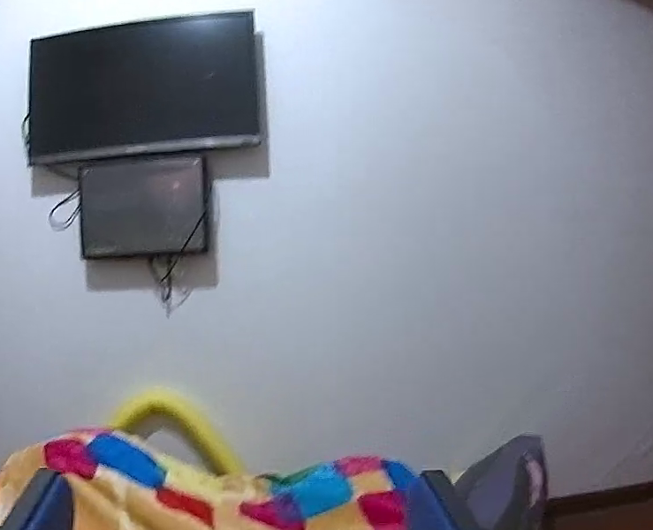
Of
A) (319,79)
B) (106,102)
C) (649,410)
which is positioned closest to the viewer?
(106,102)

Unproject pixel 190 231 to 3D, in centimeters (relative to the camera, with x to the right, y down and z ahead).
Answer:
(-38.5, -9.9, 152.8)

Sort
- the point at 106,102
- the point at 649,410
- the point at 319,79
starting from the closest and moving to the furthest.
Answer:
1. the point at 106,102
2. the point at 319,79
3. the point at 649,410

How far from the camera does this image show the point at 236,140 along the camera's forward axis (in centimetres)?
153.9

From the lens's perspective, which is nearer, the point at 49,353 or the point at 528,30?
the point at 49,353

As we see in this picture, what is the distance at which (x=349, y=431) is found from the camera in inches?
65.41

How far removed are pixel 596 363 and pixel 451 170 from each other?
2.762 feet

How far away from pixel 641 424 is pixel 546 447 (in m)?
0.443

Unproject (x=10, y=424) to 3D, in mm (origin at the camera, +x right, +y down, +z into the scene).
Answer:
(-1051, 518, 1549)

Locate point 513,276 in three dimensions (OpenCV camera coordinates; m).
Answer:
(0.608, 0.022, 1.701)

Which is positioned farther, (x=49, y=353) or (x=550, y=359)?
(x=550, y=359)

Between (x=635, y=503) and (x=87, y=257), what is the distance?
2.200m

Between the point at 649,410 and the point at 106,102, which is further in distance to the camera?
the point at 649,410

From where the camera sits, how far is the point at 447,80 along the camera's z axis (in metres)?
1.667

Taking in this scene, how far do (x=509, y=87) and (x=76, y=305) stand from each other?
1569 mm

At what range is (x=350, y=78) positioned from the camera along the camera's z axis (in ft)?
5.368

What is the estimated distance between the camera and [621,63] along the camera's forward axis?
173.4 centimetres

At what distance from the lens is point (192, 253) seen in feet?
5.043

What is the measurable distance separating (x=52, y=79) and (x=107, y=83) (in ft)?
0.611

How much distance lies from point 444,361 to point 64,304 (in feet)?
3.985

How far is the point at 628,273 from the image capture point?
1.747 m

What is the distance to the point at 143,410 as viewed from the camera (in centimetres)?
155.2

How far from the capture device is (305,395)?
1.645 meters
